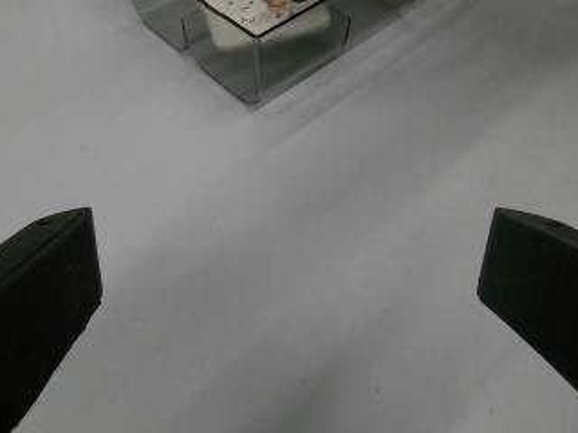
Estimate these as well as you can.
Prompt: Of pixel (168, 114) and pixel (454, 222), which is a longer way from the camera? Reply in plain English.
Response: Pixel (168, 114) is the farther one.

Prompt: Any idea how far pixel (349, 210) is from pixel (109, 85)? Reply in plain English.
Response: My estimate is 14.8 centimeters.

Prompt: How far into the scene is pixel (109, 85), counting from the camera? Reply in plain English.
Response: Roughly 20.8 centimeters.

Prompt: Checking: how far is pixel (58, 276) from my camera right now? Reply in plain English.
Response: It's 7.3 centimeters away.

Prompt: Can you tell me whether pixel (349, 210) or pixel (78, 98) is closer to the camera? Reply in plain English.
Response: Pretty sure it's pixel (349, 210).

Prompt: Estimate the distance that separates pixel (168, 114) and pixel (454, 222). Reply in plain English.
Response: 14.4 centimeters or so.

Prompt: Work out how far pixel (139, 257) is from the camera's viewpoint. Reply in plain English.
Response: Its depth is about 15.6 centimeters.

